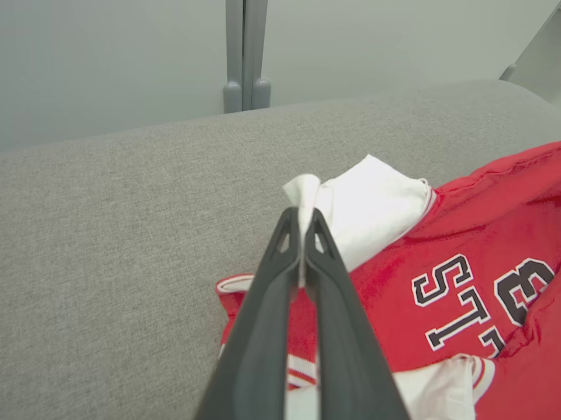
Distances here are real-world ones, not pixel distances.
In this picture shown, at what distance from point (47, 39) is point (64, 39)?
22mm

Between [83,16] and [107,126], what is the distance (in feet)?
0.65

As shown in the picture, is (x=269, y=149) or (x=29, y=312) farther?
(x=269, y=149)

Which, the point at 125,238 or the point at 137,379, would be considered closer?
the point at 137,379

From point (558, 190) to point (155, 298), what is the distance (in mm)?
395

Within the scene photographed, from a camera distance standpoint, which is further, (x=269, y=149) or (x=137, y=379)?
(x=269, y=149)

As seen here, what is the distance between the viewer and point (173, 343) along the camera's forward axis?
0.18 meters

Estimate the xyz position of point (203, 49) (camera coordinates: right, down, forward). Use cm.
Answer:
(-14.2, -29.6, 51.5)

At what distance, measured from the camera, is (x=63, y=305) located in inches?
7.37

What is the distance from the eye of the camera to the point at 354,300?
0.231ft

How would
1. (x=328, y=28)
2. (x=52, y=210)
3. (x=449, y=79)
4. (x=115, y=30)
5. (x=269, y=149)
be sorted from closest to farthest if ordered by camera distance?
(x=52, y=210), (x=269, y=149), (x=115, y=30), (x=328, y=28), (x=449, y=79)

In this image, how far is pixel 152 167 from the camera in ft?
0.88

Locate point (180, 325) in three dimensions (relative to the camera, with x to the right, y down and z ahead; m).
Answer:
(-0.065, 0.076, 0.189)

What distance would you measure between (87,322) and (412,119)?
414mm

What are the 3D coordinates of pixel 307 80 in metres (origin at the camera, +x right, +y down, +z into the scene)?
(0.063, -0.308, 0.659)

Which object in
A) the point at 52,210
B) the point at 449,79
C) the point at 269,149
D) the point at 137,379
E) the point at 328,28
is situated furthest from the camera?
the point at 449,79

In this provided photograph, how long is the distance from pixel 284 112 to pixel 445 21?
2.048 ft

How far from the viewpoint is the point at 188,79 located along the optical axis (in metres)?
0.55

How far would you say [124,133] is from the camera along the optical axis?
1.007ft

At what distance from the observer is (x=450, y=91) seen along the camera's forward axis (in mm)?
469

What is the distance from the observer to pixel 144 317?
189mm

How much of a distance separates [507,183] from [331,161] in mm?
168

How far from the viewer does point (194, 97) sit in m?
0.58
